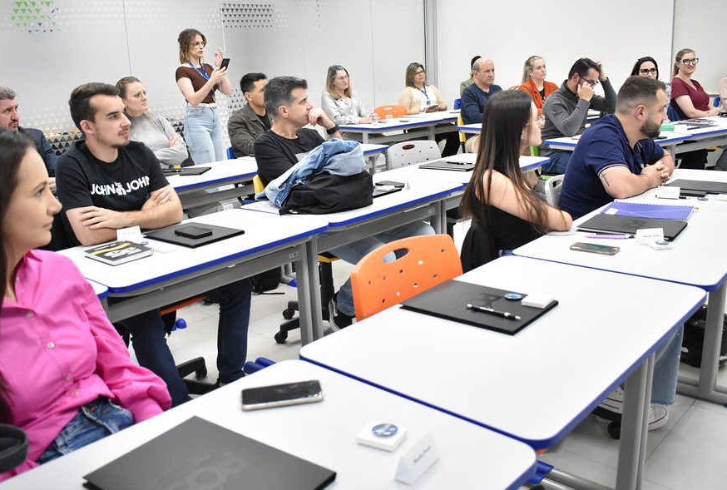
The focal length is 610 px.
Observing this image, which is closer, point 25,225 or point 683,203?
point 25,225

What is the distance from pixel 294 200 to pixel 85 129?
0.92m

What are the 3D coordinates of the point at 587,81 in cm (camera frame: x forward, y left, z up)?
(497, -181, 132)

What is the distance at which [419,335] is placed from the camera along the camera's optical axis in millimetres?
1482

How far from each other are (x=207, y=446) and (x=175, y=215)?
5.78 ft

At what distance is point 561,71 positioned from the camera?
8376 mm

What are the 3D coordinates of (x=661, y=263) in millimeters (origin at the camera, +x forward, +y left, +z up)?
(1948, -934, -57)

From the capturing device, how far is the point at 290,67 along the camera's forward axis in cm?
747

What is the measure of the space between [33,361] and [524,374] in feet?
3.33

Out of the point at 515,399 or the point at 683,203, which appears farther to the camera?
the point at 683,203

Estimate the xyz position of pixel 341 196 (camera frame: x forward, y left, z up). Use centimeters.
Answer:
(273, 10, 22)

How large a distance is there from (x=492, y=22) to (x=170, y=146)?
20.8 ft

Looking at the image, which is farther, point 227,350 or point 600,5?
point 600,5

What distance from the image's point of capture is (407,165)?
4346 millimetres

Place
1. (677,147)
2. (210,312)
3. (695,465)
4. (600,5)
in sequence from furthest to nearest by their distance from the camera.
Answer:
(600,5) → (677,147) → (210,312) → (695,465)

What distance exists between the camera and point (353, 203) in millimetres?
2780

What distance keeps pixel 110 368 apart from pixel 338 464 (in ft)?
2.30

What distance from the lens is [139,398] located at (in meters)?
1.44

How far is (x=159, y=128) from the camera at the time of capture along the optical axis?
396 cm

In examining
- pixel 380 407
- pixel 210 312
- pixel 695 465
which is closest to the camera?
pixel 380 407

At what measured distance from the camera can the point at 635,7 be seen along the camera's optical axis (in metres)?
7.69

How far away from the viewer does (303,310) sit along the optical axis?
2661 mm

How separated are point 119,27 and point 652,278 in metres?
5.57
